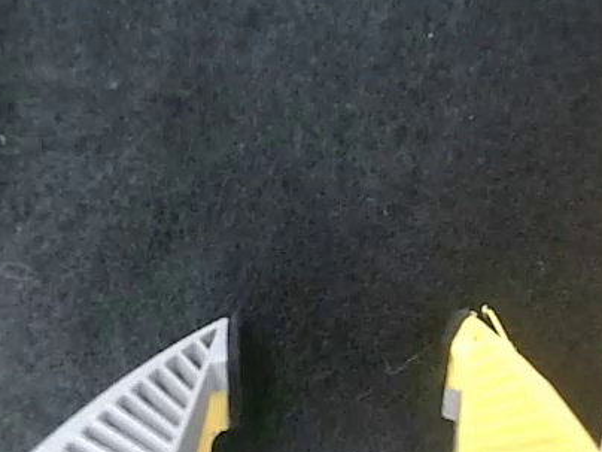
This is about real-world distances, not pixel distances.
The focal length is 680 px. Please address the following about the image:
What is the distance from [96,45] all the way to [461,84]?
6.2cm

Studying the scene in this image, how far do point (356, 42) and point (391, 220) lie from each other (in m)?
0.031

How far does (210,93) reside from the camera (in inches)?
4.51

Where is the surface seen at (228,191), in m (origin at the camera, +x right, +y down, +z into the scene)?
(-0.013, -0.006, 0.118)

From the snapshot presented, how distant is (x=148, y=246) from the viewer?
11.8 centimetres

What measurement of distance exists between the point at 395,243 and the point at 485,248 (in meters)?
0.016

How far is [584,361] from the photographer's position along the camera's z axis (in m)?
0.126

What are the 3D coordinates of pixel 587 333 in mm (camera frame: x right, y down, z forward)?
(52, 20, 126)

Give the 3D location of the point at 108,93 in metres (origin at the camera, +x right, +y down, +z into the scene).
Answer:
(-0.032, -0.022, 0.113)

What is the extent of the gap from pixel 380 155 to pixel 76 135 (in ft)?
0.171

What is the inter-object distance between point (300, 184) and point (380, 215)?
0.015m

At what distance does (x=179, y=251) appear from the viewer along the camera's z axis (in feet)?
0.389

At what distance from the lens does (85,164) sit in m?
0.115

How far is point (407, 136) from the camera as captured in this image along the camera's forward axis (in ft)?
0.390

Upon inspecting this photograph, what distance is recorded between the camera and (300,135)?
4.61 inches

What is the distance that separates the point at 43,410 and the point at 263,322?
42 mm

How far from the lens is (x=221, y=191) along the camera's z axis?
0.385 feet

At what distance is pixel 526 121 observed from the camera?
120 mm
